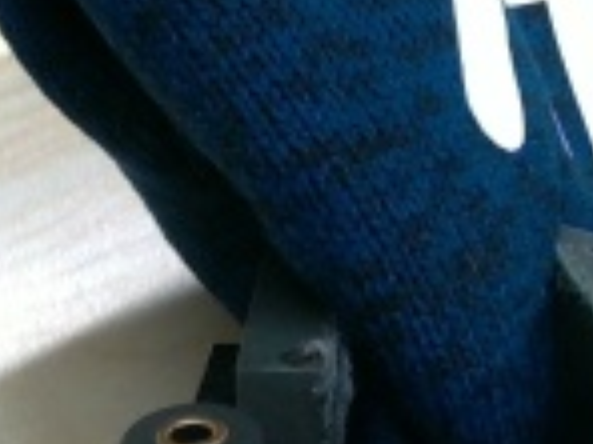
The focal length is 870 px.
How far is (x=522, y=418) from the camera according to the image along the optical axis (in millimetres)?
86

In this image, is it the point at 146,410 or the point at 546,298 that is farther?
the point at 146,410

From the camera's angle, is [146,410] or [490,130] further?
[146,410]

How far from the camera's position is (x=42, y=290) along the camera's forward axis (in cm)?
15.4

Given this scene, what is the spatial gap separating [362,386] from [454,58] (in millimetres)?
35

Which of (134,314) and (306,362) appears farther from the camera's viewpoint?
(134,314)

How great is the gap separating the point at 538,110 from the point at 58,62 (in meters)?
0.054

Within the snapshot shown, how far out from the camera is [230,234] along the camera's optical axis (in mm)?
102

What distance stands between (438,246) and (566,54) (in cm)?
4.6

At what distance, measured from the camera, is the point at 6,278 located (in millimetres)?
153

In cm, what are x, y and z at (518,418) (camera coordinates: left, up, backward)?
(-2.2, -2.0, -8.6)

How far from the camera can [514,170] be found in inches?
3.58

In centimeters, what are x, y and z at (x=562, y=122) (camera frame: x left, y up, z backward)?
(-3.6, 1.4, -11.5)

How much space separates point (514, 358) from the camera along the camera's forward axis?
0.087 m

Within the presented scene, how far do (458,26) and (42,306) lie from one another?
0.094m

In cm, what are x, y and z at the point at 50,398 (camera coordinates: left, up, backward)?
(4.0, -2.9, -14.4)

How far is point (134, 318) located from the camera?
158 millimetres

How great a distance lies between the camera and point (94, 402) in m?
0.146

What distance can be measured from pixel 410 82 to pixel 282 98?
0.54 inches

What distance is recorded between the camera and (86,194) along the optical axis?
0.168 meters
